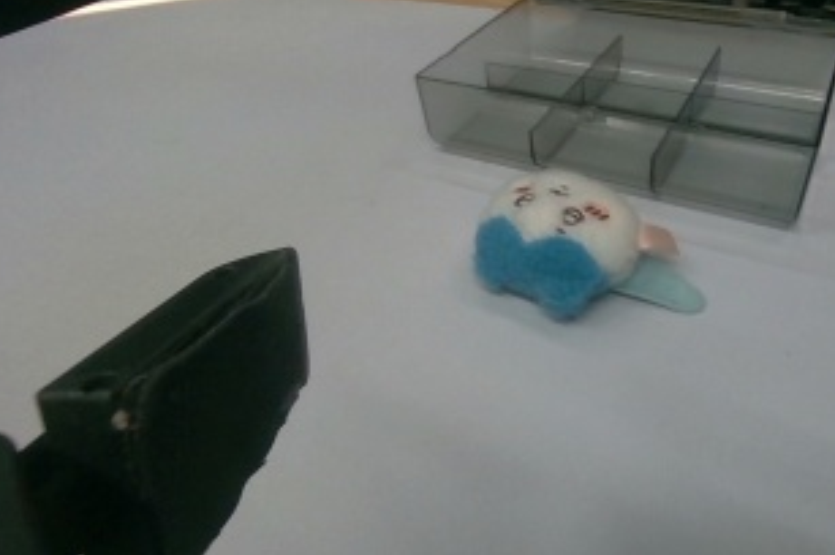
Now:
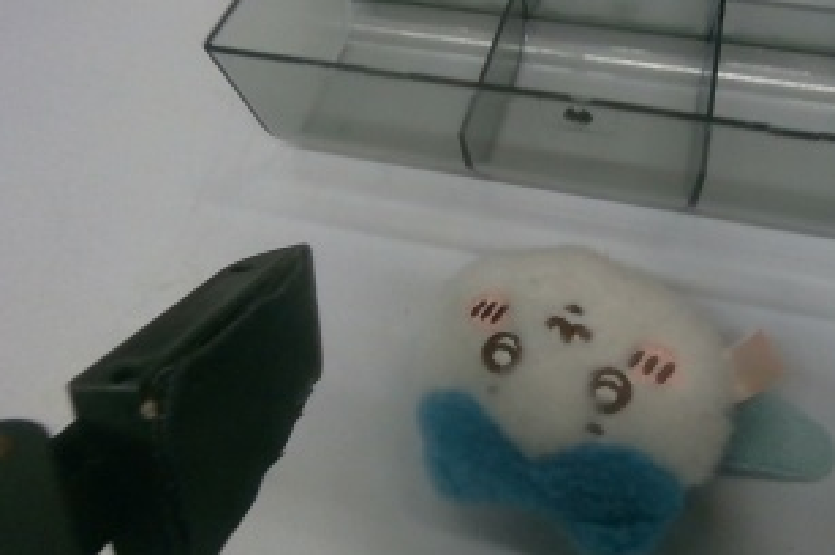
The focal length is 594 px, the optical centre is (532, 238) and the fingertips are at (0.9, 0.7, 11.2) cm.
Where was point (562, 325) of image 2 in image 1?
[556, 192]
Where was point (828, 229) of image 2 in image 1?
[732, 210]
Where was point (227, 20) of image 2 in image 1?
[429, 69]
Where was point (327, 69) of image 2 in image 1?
[476, 92]
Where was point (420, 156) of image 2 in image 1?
[508, 161]
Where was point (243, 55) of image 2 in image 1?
[434, 81]
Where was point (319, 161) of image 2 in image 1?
[452, 158]
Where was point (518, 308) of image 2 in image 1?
[537, 187]
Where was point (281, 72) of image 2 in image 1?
[450, 93]
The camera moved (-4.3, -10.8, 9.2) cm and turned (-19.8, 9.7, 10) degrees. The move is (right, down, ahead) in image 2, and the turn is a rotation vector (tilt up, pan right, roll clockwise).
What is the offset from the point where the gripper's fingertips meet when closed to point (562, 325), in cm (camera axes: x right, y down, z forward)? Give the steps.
Match in image 1: (556, 192)
Lens distortion: small
With the camera's turn undone = (556, 192) rotated by (19.8, -9.7, -10) degrees = (423, -25)
Parallax in y = -25 - 325 = -350 px
Pixels from centre = -25 - 238 = -263 px
Depth = (focal length * move down - pixels from centre * move ahead) / parallax = (594 * (-10.8) - (-263) * 9.2) / (-350) = (-6415.2 - (-2419.6)) / (-350) = -3995.6 / (-350) = 11.4 cm
Right of the camera = (x - centre x) * depth / focal length = (562 - 532) * 11.4 / 594 = 0.6 cm
Down from the camera = (y - centre y) * depth / focal length = (325 - 238) * 11.4 / 594 = 1.7 cm
From the fingertips = (right, down, depth) - fingertips = (0.6, 1.7, 11.4) - (0.9, 0.7, 11.2) = (-0.3, 1.0, 0.2) cm
Between the fingers? maybe
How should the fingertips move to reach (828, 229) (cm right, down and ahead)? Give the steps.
Match in image 1: (732, 210)
Lens distortion: small
With the camera's turn undone = (732, 210) rotated by (19.8, -9.7, -10) degrees = (610, -30)
Parallax in y = -30 - 229 = -259 px
Pixels from centre = -30 - 238 = -268 px
Depth = (focal length * move down - pixels from centre * move ahead) / parallax = (594 * (-10.8) - (-268) * 9.2) / (-259) = (-6415.2 - (-2465.6)) / (-259) = -3949.6 / (-259) = 15.2 cm
Right of the camera = (x - centre x) * depth / focal length = (828 - 532) * 15.2 / 594 = 7.6 cm
Down from the camera = (y - centre y) * depth / focal length = (229 - 238) * 15.2 / 594 = -0.2 cm
From the fingertips = (right, down, depth) - fingertips = (7.6, -0.2, 15.2) - (0.9, 0.7, 11.2) = (6.7, -0.9, 4.0) cm
Between the fingers? no
